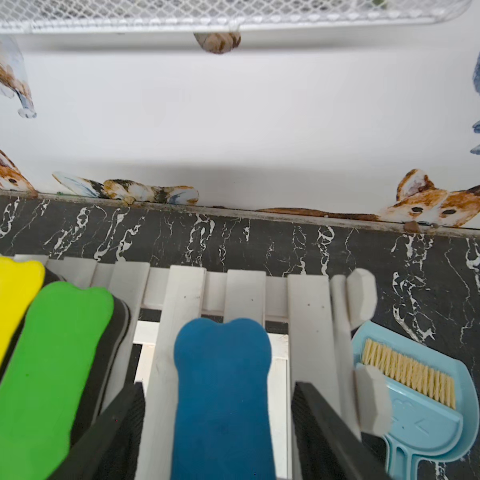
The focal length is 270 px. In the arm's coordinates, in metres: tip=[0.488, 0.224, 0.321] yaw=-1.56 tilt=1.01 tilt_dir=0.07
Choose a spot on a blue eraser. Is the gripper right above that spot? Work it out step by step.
Blue eraser: pixel (221, 357)
Spot straight below the gripper: (220, 396)
Gap right in the picture: about 0.000 m
Gap up in the picture: about 0.013 m
Picture right, in the arm's axes = (cos(yaw), sin(yaw)) = (cos(-1.56), sin(-1.56)) = (0.011, -1.000)
Picture up, in the arm's axes = (-sin(yaw), cos(yaw)) = (1.000, 0.011)
Move = gap right * picture right + gap up * picture up = 0.000 * (0.011, -1.000) + 0.013 * (1.000, 0.011) = (0.013, 0.000) m
Target = tip + move = (0.488, 0.224) + (0.013, 0.000) = (0.501, 0.224) m
Length of the move = sqrt(0.013^2 + 0.000^2) = 0.013 m
Lined up (within 0.02 m)? 0.013 < 0.02, so yes
